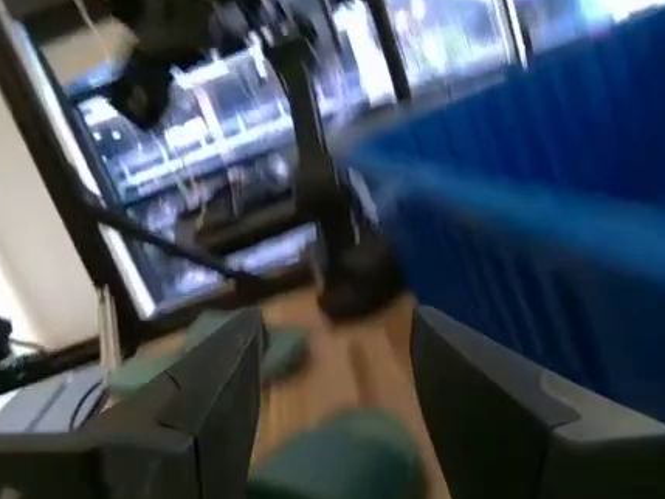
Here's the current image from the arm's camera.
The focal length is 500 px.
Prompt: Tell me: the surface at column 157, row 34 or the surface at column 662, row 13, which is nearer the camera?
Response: the surface at column 157, row 34

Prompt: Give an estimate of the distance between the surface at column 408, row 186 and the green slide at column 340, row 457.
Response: approx. 6.6 in

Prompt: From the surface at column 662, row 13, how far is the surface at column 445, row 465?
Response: approx. 26.2 in

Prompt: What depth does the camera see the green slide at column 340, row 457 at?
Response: approx. 12.2 in

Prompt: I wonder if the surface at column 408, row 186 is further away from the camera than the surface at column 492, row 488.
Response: yes

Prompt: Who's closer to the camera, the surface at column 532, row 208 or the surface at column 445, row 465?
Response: the surface at column 445, row 465

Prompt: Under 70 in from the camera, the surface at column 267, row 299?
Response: yes

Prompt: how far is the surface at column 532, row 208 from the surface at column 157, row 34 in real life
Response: approx. 15.2 in

